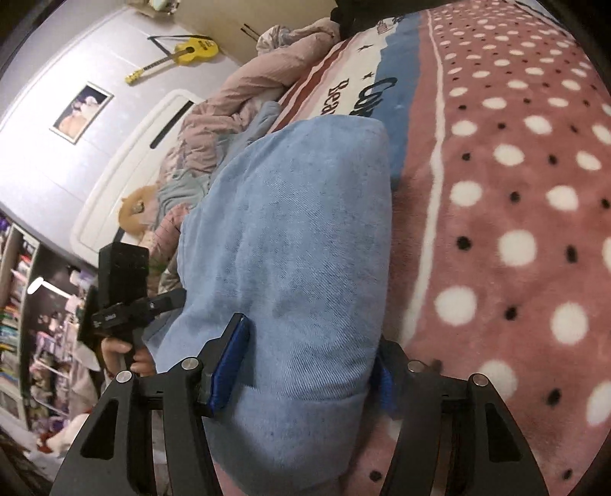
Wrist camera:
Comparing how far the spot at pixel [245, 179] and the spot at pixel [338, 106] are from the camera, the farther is the spot at pixel [338, 106].
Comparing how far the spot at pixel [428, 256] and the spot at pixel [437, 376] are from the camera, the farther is the spot at pixel [428, 256].
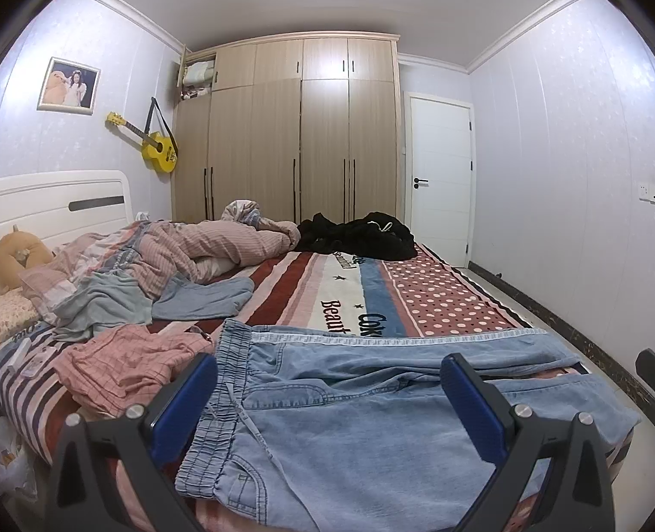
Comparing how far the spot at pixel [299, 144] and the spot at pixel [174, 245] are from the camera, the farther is the spot at pixel [299, 144].
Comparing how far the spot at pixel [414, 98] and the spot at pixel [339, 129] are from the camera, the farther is the spot at pixel [414, 98].
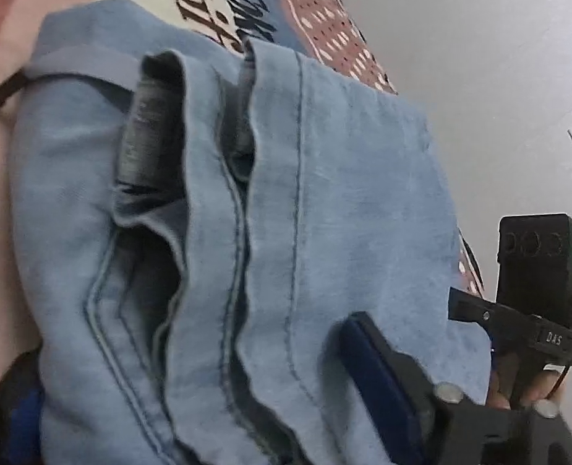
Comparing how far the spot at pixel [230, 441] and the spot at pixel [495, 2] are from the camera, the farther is the spot at pixel [495, 2].
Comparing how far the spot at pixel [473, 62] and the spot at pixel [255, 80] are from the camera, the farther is the spot at pixel [473, 62].
